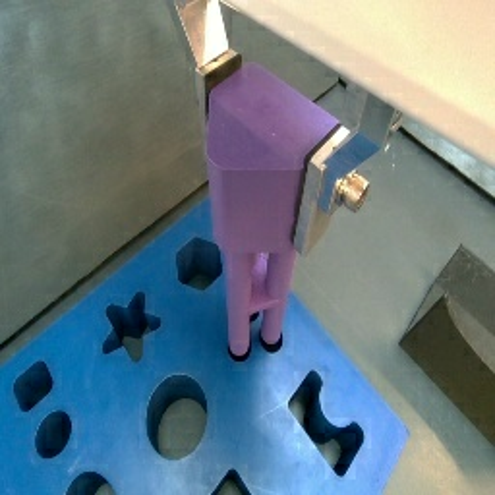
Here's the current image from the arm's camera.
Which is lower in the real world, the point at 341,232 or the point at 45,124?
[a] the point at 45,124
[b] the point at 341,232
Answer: b
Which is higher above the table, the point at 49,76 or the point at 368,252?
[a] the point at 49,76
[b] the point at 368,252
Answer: a
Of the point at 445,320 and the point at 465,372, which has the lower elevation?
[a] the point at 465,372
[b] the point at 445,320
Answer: a
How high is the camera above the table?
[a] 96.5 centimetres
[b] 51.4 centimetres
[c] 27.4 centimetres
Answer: c
